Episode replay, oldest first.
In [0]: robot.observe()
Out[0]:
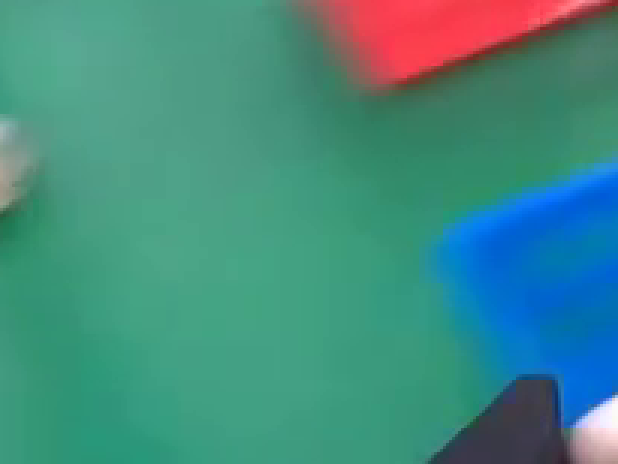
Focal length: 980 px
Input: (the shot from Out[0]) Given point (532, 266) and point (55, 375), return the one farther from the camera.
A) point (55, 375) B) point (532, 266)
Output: A
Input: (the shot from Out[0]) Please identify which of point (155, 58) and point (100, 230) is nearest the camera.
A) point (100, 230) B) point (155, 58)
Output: A
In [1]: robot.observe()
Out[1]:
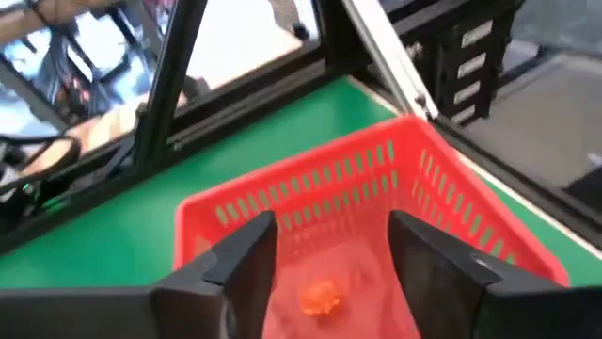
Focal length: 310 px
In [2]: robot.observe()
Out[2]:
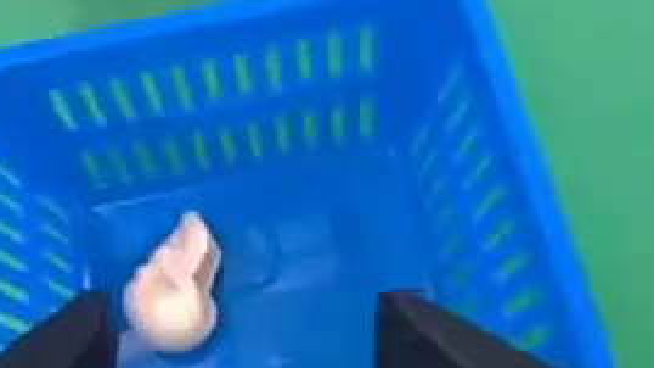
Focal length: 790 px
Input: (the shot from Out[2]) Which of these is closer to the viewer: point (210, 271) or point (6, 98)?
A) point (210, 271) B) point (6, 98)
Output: B
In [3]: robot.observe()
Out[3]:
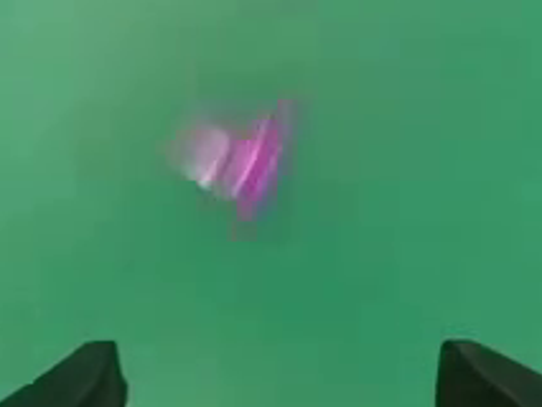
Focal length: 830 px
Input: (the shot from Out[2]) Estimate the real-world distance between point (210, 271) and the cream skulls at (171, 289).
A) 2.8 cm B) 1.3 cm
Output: B
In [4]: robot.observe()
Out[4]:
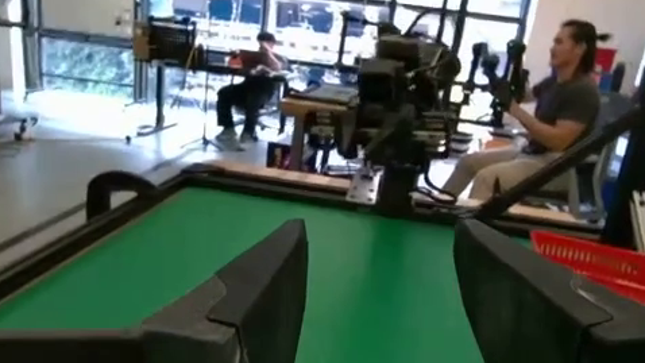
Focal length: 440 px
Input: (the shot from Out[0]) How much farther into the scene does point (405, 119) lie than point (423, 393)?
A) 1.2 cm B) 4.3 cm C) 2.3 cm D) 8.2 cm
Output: D
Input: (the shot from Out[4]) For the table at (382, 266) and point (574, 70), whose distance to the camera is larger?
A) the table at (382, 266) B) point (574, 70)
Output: B
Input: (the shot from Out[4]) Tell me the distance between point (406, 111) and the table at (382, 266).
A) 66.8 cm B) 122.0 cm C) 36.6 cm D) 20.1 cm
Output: D
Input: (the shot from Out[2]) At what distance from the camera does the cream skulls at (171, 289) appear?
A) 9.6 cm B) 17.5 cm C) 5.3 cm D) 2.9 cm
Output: B
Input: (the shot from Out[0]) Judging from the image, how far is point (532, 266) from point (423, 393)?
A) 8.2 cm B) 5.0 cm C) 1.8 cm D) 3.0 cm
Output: B
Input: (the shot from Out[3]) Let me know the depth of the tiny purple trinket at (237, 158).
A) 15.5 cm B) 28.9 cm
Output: A
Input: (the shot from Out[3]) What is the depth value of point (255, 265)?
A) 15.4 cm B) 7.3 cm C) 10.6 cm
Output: A
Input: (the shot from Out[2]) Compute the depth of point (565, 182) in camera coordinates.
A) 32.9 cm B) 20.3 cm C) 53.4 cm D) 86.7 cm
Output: B
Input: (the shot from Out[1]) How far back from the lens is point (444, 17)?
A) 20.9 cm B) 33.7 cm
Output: B
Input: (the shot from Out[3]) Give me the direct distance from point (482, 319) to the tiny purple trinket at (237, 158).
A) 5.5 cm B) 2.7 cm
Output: A
